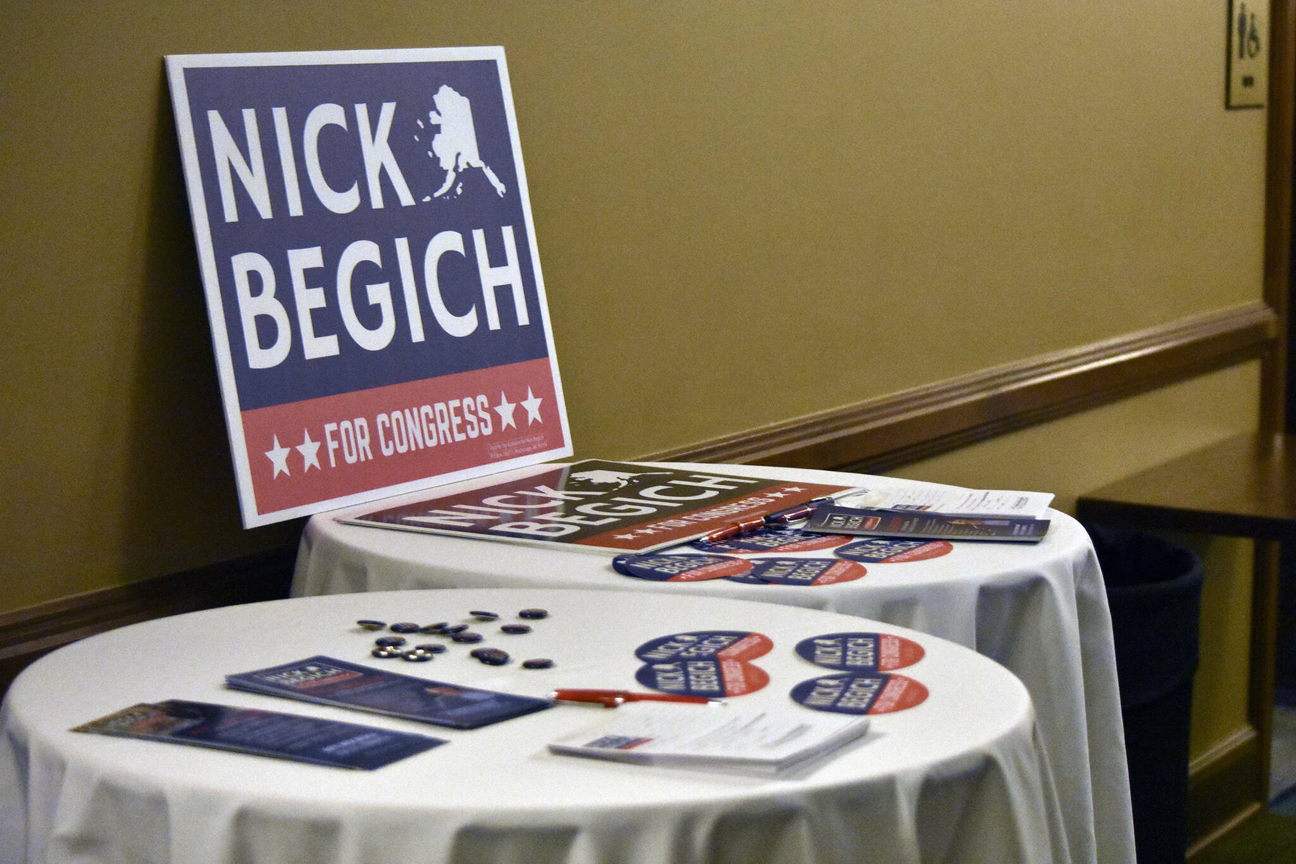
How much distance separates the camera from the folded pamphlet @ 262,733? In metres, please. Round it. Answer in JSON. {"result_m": 1.36}
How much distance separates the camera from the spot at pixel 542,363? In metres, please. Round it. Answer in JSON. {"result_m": 2.11}
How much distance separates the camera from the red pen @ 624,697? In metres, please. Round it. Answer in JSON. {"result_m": 1.42}
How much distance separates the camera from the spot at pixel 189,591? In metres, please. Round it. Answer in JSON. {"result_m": 1.92}
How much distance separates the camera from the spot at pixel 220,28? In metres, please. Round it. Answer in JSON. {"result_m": 1.91}
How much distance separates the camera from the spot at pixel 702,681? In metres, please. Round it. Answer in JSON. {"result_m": 1.46}
